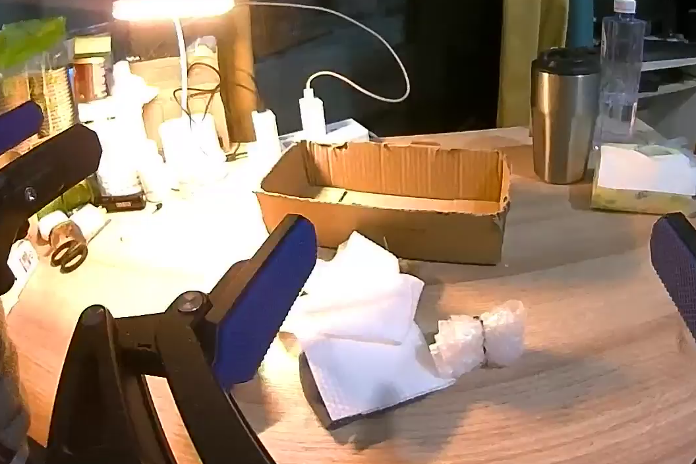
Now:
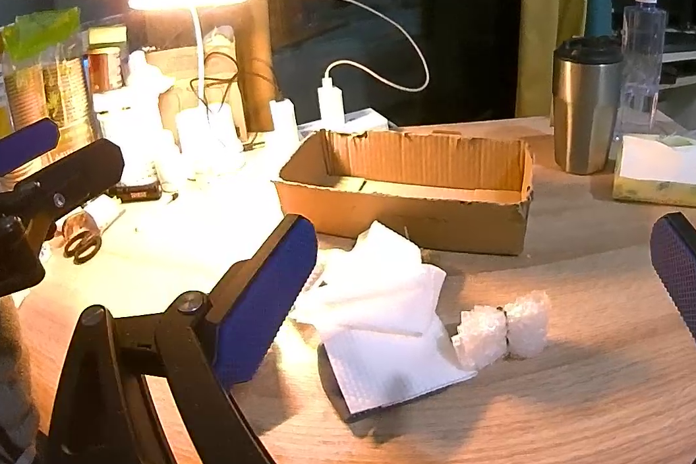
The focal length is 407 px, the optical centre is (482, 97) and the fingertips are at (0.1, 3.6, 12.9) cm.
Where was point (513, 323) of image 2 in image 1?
[489, 331]
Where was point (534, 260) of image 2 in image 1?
[511, 270]
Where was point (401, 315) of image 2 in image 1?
[380, 324]
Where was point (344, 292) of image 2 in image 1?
[324, 302]
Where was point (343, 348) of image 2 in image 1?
[324, 356]
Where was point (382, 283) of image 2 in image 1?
[362, 293]
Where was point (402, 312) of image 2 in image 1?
[381, 321]
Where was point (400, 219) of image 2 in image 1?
[379, 229]
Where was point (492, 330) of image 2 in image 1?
[468, 339]
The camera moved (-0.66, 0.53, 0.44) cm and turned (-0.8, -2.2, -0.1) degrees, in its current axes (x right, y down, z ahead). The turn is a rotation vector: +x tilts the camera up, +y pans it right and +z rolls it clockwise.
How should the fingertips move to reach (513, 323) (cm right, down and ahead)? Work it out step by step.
Match in image 1: (489, 331)
Lens distortion: too large to triangulate
Depth by eye ≈ 24.7 cm
Right of the camera ≈ 2.1 cm
Down from the camera ≈ 15.4 cm
From the fingertips = (right, down, depth) - fingertips = (2.1, 15.4, 24.7) - (0.1, 3.6, 12.9) = (2.0, 11.8, 11.8) cm
If I closed now, would that point be between the fingertips? no
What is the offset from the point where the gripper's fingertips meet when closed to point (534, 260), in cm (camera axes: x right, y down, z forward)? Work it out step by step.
Match in image 1: (511, 270)
Lens distortion: small
Without the rotation = (511, 270) rotated by (0.8, 2.2, 0.1) degrees = (526, 264)
Shift in x = 526 - 534 = -8 px, too small to triangulate
Depth by eye ≈ 36.5 cm
Right of the camera ≈ 4.9 cm
Down from the camera ≈ 15.6 cm
From the fingertips = (right, down, depth) - fingertips = (4.9, 15.6, 36.5) - (0.1, 3.6, 12.9) = (4.8, 12.0, 23.6) cm
If I closed now, would that point be between the fingertips? no
